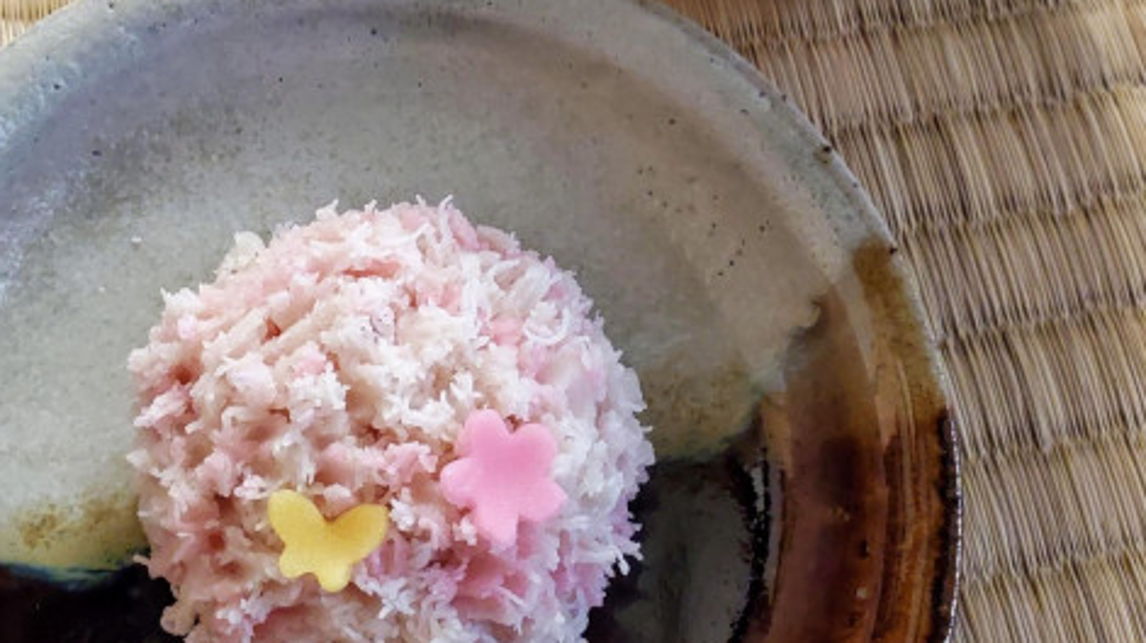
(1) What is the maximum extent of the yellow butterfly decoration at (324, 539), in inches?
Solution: ~0.5 inches.
